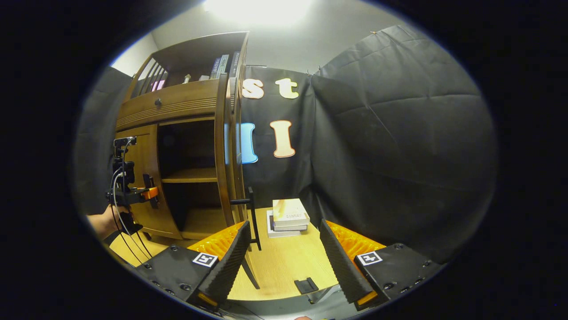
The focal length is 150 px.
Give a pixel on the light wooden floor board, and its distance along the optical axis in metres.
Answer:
(284, 262), 0.438 metres

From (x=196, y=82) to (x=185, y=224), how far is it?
0.698 metres

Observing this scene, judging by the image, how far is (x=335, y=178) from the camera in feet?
2.762

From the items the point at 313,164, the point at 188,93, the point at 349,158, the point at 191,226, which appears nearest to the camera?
the point at 188,93

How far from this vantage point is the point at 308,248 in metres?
0.517

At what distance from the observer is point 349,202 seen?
0.718 meters

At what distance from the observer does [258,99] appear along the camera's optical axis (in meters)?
0.997

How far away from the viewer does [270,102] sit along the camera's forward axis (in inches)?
40.39

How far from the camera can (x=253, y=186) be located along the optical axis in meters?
1.016

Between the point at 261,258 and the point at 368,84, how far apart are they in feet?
3.374

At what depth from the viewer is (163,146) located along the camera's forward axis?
56.7cm

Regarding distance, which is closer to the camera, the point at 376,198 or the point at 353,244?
the point at 353,244

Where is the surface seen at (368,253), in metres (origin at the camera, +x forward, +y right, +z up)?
(0.063, 0.054, -0.066)

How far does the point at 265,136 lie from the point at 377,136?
0.743m

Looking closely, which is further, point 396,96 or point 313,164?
point 313,164

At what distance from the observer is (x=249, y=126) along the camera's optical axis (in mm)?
927

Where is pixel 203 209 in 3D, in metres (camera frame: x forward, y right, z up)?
(0.713, -0.483, -0.310)

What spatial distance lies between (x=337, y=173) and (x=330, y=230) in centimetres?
76.7
